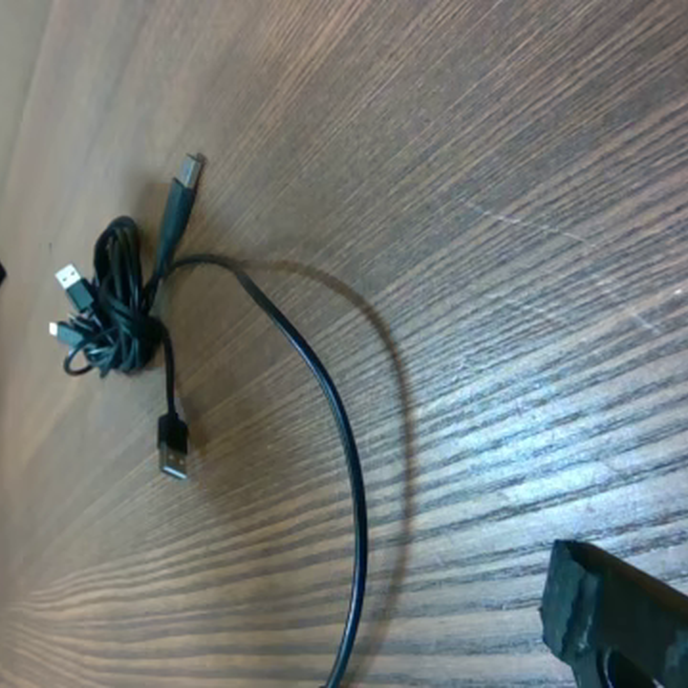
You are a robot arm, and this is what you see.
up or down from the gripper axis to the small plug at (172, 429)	Down
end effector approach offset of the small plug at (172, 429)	17.1 cm
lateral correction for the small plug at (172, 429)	Left
